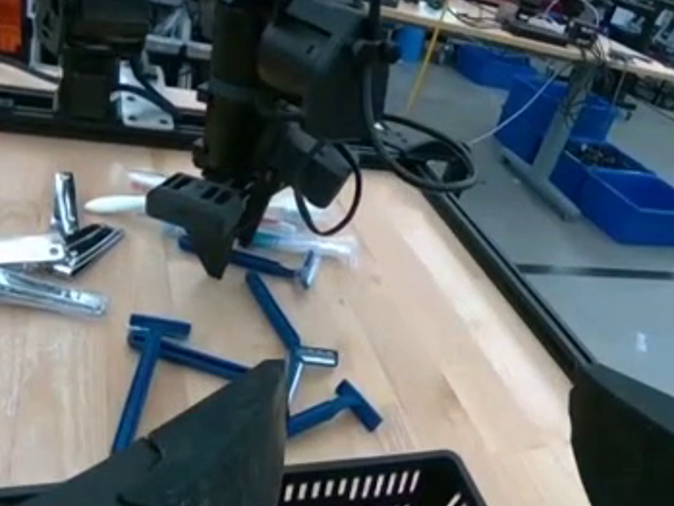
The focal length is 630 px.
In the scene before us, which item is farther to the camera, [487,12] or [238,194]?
[487,12]

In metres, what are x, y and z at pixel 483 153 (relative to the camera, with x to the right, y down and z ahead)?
(0.820, -0.551, 3.460)

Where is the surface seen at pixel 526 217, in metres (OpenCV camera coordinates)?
(0.884, -0.165, 2.877)

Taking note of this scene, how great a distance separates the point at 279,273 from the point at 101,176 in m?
0.203

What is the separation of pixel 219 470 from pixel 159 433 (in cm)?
1.0

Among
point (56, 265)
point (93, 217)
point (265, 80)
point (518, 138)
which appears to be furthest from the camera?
point (518, 138)

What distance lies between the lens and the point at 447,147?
2.494 feet

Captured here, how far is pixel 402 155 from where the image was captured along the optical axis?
0.753 meters

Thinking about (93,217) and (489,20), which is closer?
(93,217)

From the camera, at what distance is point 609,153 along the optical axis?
3.351m

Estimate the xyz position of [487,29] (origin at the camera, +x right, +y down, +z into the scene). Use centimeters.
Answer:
(58.1, -85.6, 239.9)

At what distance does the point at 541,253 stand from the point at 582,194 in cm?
65.4

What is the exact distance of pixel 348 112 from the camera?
36.6 centimetres

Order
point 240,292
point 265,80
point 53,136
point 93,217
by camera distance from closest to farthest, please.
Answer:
point 265,80 → point 240,292 → point 93,217 → point 53,136

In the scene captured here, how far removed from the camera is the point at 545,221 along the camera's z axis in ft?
9.479

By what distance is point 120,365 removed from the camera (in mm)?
393

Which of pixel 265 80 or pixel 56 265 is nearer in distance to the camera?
pixel 265 80

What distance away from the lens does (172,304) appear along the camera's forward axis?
45.6 centimetres

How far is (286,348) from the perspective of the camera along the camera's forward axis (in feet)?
1.445

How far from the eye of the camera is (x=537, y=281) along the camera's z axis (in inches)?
93.96

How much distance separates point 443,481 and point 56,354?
24.5 cm

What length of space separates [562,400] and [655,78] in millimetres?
2822

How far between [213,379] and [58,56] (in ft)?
1.248
